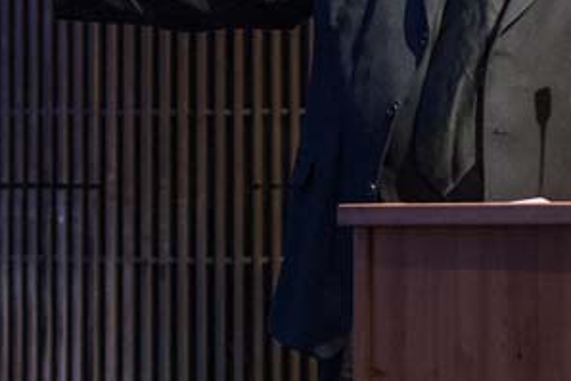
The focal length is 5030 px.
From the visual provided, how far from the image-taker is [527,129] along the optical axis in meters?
6.71

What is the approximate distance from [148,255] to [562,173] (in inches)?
215

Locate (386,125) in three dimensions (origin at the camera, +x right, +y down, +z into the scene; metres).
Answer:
(0.14, -0.09, 6.84)

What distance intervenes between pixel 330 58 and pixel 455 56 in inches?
14.5

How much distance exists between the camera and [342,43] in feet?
23.1

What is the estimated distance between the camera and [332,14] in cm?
711

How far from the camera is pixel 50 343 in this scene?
12276 millimetres

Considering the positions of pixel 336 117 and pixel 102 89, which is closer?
pixel 336 117

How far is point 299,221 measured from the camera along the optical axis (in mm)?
7213

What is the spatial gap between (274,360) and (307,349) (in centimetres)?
508

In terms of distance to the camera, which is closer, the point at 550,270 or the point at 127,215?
the point at 550,270

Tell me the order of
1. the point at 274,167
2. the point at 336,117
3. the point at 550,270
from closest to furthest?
the point at 550,270 → the point at 336,117 → the point at 274,167

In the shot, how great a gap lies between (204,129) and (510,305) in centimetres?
620

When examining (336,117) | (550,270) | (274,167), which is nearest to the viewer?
(550,270)

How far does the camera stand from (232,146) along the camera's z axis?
12.1 m

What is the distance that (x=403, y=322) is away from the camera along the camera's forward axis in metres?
6.21

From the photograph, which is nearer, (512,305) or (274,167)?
(512,305)

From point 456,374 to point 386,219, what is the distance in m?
0.23

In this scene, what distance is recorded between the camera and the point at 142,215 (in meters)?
12.2

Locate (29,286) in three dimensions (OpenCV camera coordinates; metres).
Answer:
(-0.63, 0.23, 12.34)

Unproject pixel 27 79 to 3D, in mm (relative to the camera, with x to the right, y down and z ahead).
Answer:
(-632, -273, 12359)

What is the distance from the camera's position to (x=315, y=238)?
714 cm

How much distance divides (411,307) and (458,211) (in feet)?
0.68
